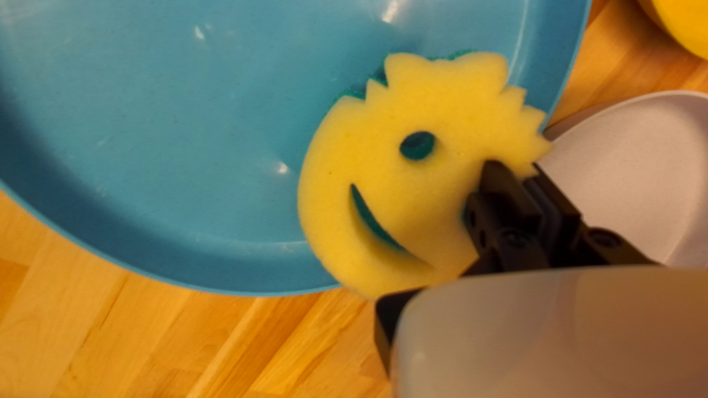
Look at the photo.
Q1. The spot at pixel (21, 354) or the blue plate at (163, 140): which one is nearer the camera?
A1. The blue plate at (163, 140) is closest.

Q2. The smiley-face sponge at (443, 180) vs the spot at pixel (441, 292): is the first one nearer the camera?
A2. No.

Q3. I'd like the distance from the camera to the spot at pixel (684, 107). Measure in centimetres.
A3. Approximately 24.2 cm.

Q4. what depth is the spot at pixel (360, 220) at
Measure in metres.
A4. 0.161 m, roughly.

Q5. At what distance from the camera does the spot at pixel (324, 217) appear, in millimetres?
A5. Its depth is about 152 mm.

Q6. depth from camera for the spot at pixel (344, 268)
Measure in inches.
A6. It's 6.3 in away.

